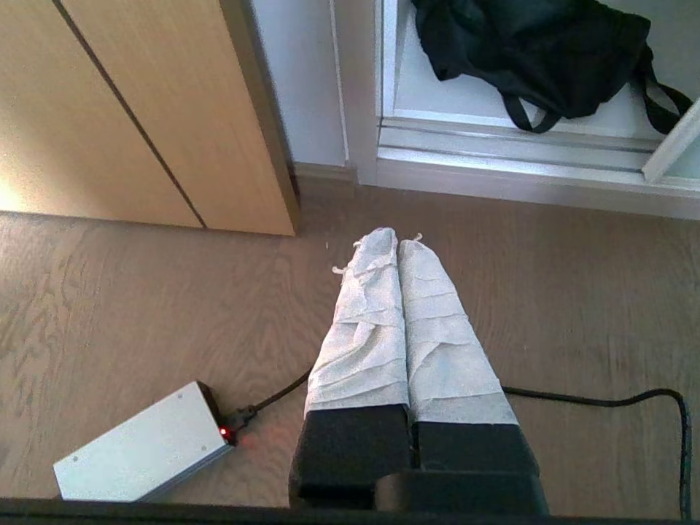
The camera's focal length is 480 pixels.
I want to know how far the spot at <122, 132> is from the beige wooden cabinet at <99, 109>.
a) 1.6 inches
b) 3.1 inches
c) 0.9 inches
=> a
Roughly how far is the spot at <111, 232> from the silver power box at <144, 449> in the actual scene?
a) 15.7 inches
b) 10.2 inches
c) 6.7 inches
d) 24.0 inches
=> a
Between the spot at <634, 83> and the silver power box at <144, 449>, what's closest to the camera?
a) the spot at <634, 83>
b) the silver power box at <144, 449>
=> b
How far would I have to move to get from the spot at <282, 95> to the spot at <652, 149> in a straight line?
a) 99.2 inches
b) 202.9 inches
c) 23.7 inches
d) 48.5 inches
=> c
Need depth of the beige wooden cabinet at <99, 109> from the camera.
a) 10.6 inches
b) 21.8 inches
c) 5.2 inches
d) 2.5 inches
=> b
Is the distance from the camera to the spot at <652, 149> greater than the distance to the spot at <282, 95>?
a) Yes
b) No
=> a
